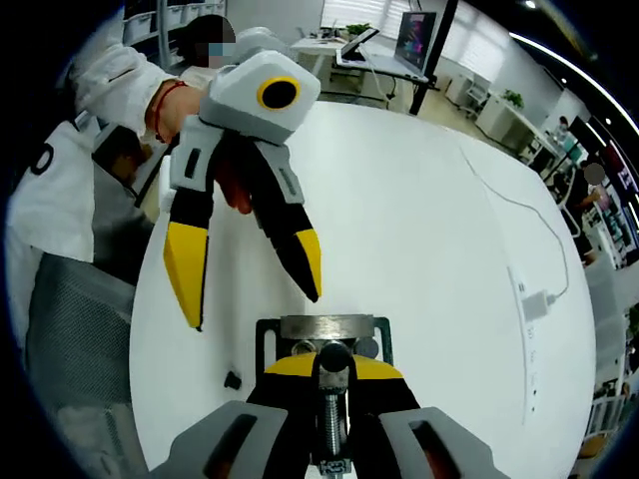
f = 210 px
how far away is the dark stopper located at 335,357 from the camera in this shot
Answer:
11.8 centimeters
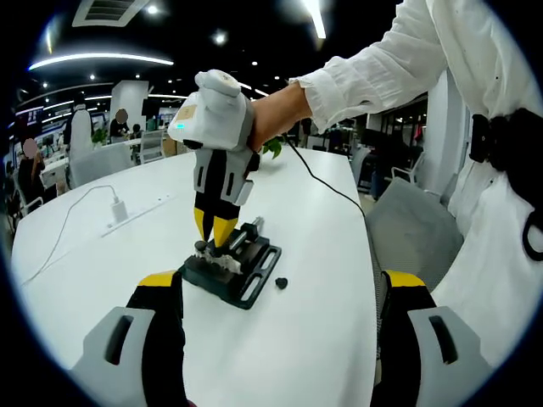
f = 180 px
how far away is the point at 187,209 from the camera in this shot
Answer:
45.6 centimeters
